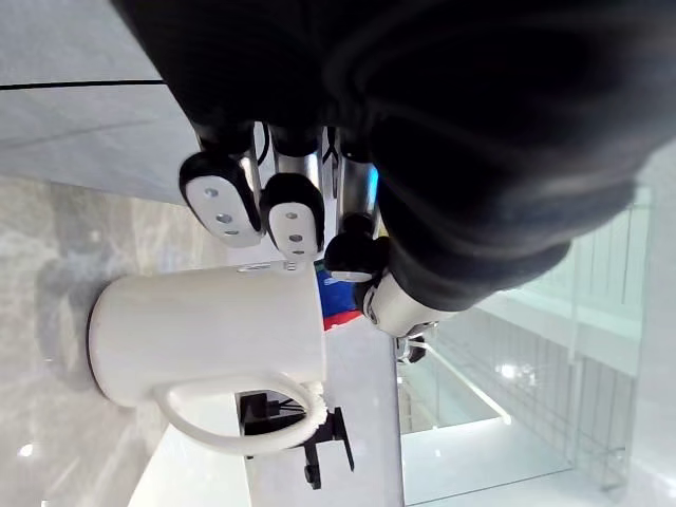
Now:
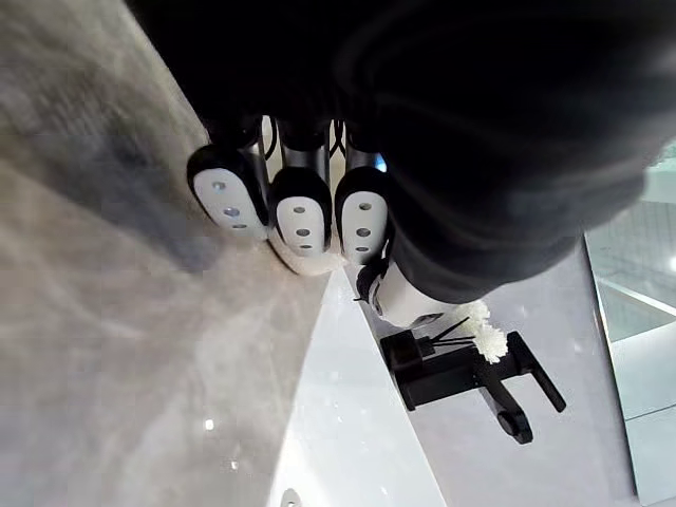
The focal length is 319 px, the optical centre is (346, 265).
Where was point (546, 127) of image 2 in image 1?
on the gripper
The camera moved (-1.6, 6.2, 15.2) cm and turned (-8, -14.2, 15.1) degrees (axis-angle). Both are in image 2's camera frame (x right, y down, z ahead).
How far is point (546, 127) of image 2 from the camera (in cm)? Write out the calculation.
Match in image 1: it moves with the camera, so can't triangulate
Depth by eye ≈ 4.6 cm
